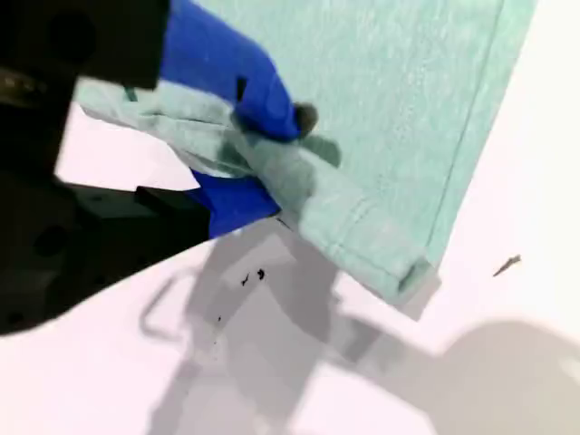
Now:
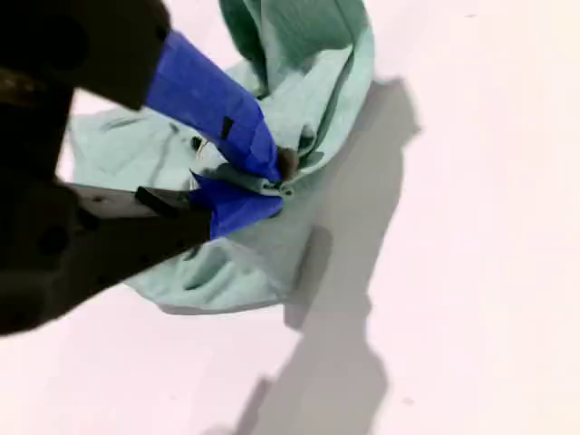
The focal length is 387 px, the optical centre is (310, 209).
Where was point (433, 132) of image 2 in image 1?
out of view
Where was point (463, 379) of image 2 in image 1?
[552, 268]
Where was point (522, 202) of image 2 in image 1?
out of view
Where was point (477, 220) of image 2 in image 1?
out of view
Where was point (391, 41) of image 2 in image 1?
out of view
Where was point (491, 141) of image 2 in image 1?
out of view
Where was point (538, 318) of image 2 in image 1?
out of view
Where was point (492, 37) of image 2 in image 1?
out of view
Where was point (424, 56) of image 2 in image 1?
out of view
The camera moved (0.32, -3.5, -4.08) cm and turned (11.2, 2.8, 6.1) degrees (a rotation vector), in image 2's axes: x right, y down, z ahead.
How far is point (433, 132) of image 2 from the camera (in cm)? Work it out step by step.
Same point in image 1: out of view, so can't triangulate
Estimated depth ≈ 15.9 cm
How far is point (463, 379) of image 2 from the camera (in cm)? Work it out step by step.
Same point in image 1: (552, 268)
Lens distortion: too large to triangulate
Estimated depth ≈ 13.2 cm
